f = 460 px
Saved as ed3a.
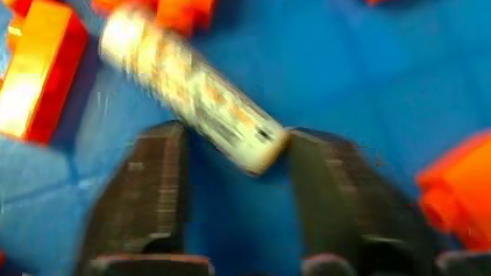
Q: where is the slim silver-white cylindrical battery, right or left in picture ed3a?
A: left
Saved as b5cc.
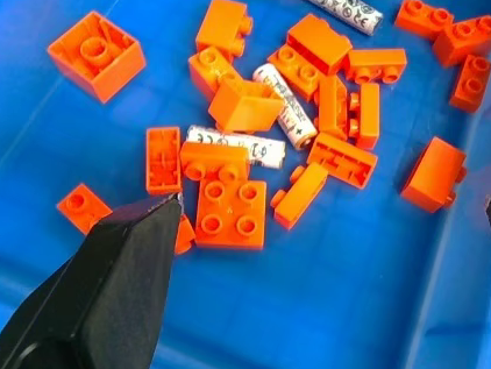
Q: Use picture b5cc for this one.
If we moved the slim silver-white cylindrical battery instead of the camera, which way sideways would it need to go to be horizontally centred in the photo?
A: left
